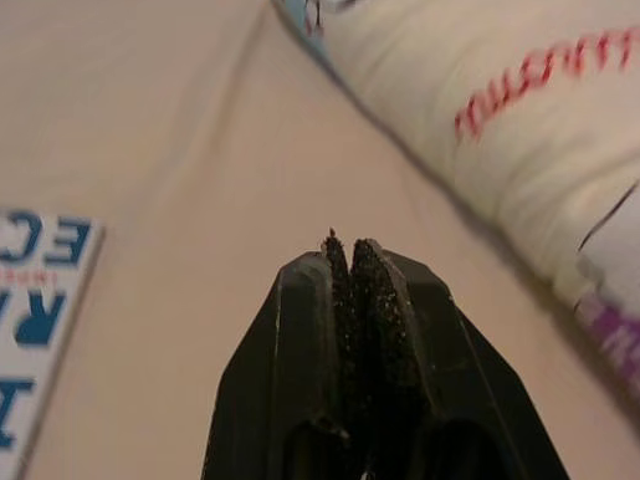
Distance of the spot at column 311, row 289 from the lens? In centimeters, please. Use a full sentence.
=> The spot at column 311, row 289 sits 7.6 centimeters from the camera.
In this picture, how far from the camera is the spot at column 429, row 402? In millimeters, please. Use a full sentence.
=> The estimated depth of the spot at column 429, row 402 from the camera is 62 millimeters.
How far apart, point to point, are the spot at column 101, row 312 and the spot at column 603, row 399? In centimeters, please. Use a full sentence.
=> The Euclidean distance from the spot at column 101, row 312 to the spot at column 603, row 399 measures 30.7 centimeters.
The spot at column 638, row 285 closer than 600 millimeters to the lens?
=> yes
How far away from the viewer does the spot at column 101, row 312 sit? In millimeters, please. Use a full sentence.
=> In camera coordinates, the spot at column 101, row 312 has a depth of 335 millimeters.
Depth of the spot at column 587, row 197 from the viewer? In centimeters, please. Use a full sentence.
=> In camera coordinates, the spot at column 587, row 197 has a depth of 25.8 centimeters.
